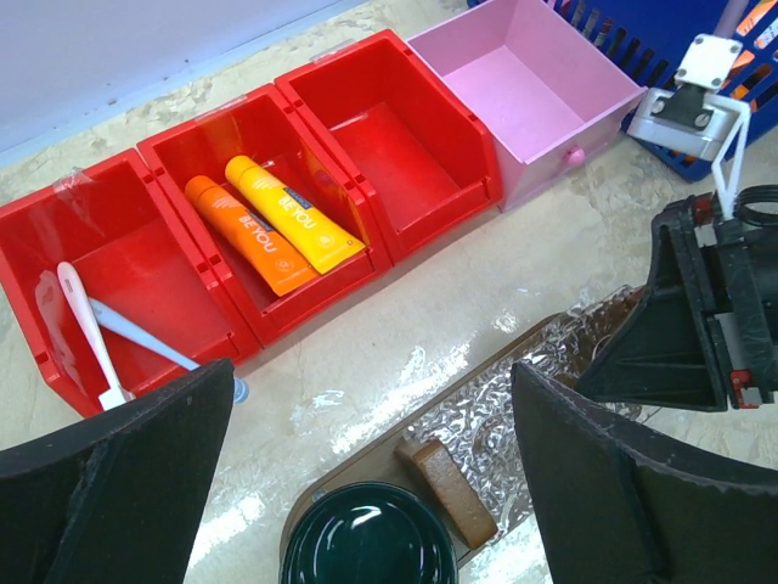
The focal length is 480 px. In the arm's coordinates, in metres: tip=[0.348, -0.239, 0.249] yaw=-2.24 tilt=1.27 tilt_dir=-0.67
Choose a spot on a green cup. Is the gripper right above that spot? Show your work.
Green cup: at (368, 532)
Going straight down, the gripper lands at: (375, 450)
Offset right in the picture ~ -0.003 m
Offset up in the picture ~ -0.052 m
Picture right, in the arm's axes = (cos(yaw), sin(yaw)) = (cos(-2.24), sin(-2.24)) = (-0.620, -0.784)
Picture up, in the arm's axes = (-sin(yaw), cos(yaw)) = (0.784, -0.620)
Move = offset right * picture right + offset up * picture up = -0.003 * (-0.620, -0.784) + (-0.052) * (0.784, -0.620) = (-0.039, 0.035) m
Goal = tip + move = (0.348, -0.239) + (-0.039, 0.035) = (0.309, -0.204) m
Length of the move = sqrt((-0.039)**2 + 0.035**2) = 0.052 m
Lined up (within 0.02 m)? 0.052 >= 0.02, so no
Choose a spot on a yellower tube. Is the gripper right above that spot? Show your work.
Yellower tube: at (325, 243)
Going straight down, the gripper lands at: (375, 450)
Offset right in the picture ~ -0.042 m
Offset up in the picture ~ 0.155 m
Picture right, in the arm's axes = (cos(yaw), sin(yaw)) = (cos(-2.24), sin(-2.24)) = (-0.620, -0.784)
Picture up, in the arm's axes = (-sin(yaw), cos(yaw)) = (0.784, -0.620)
Move = offset right * picture right + offset up * picture up = -0.042 * (-0.620, -0.784) + 0.155 * (0.784, -0.620) = (0.148, -0.063) m
Goal = tip + move = (0.348, -0.239) + (0.148, -0.063) = (0.496, -0.302) m
Length of the move = sqrt(0.148**2 + (-0.063)**2) = 0.161 m
Lined up (within 0.02 m)? 0.161 >= 0.02, so no
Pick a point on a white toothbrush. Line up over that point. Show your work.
White toothbrush: at (92, 335)
Going straight down, the gripper lands at: (375, 450)
Offset right in the picture ~ -0.210 m
Offset up in the picture ~ 0.079 m
Picture right, in the arm's axes = (cos(yaw), sin(yaw)) = (cos(-2.24), sin(-2.24)) = (-0.620, -0.784)
Picture up, in the arm's axes = (-sin(yaw), cos(yaw)) = (0.784, -0.620)
Move = offset right * picture right + offset up * picture up = -0.210 * (-0.620, -0.784) + 0.079 * (0.784, -0.620) = (0.192, 0.116) m
Goal = tip + move = (0.348, -0.239) + (0.192, 0.116) = (0.540, -0.123) m
Length of the move = sqrt(0.192**2 + 0.116**2) = 0.224 m
Lined up before the move (within 0.02 m)? 0.224 >= 0.02, so no
